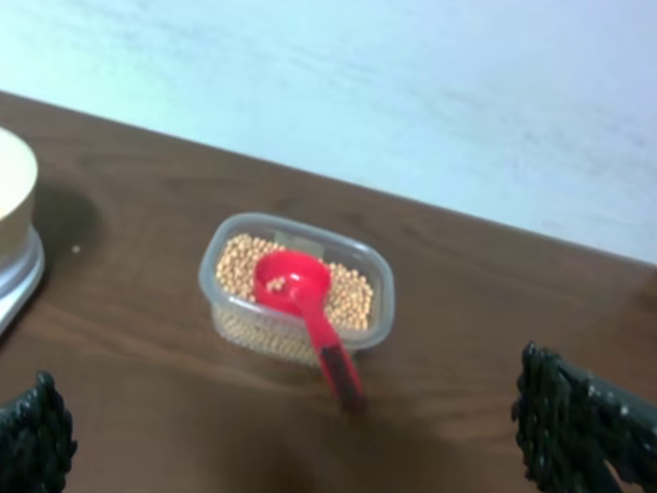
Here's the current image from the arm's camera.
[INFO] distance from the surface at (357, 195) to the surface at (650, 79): 36 cm
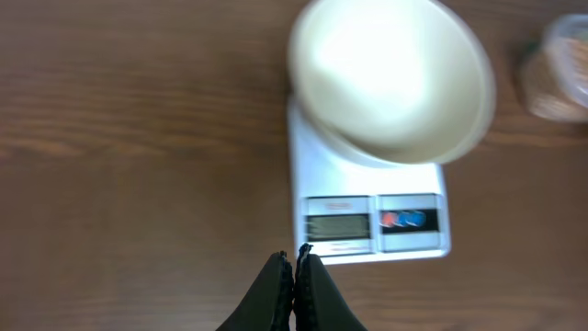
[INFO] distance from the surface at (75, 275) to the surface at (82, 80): 19 cm
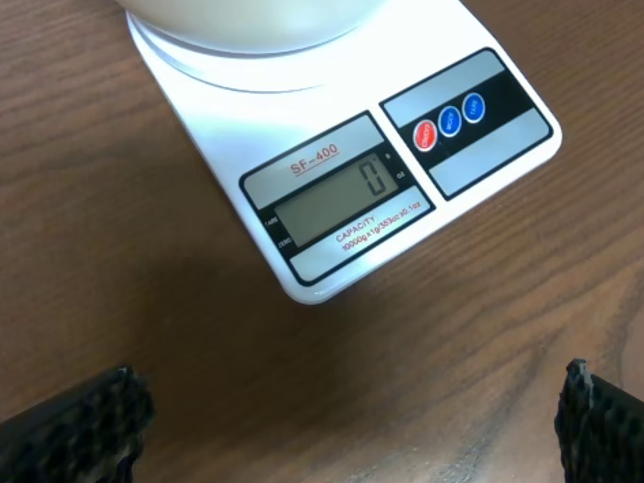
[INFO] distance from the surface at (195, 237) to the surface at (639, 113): 24 cm
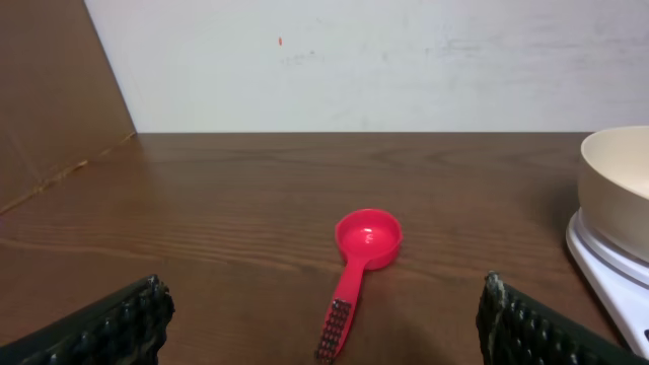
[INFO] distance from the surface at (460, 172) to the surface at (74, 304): 47 cm
